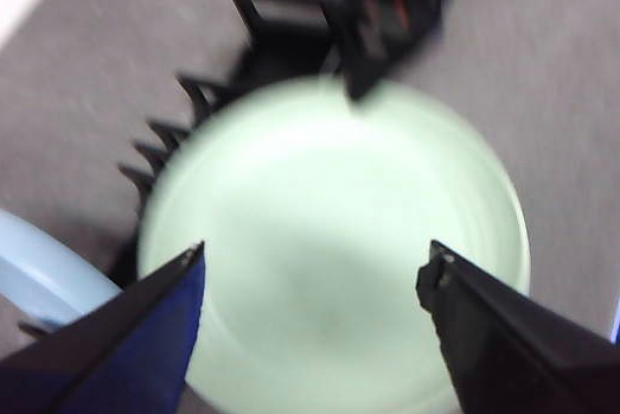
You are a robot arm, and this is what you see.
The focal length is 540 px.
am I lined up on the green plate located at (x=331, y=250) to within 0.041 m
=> No.
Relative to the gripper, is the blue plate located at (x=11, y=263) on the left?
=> Yes.
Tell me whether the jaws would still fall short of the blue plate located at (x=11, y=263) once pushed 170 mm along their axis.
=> No.
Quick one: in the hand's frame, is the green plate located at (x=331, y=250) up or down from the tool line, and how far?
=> 10 cm down.
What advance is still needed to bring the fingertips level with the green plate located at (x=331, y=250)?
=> 17 cm.
